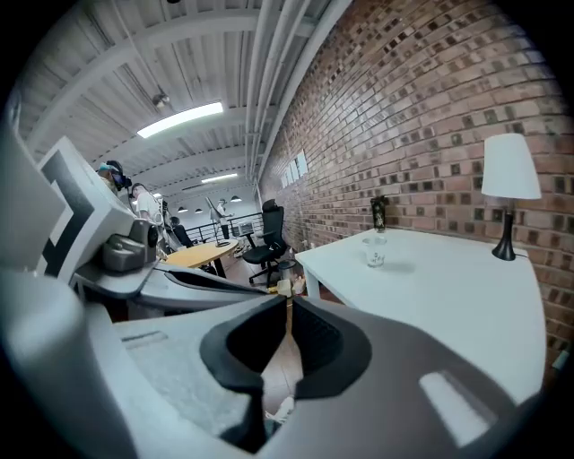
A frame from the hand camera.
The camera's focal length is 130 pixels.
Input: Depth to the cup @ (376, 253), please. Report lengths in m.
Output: 0.356 meters
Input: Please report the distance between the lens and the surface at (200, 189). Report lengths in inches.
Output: 181.7 inches
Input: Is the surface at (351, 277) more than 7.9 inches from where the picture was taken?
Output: yes
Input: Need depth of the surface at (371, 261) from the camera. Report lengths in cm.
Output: 36.9 centimeters
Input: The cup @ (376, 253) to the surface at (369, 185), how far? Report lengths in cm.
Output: 64.0 centimeters
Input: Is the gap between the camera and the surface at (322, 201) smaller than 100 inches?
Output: yes
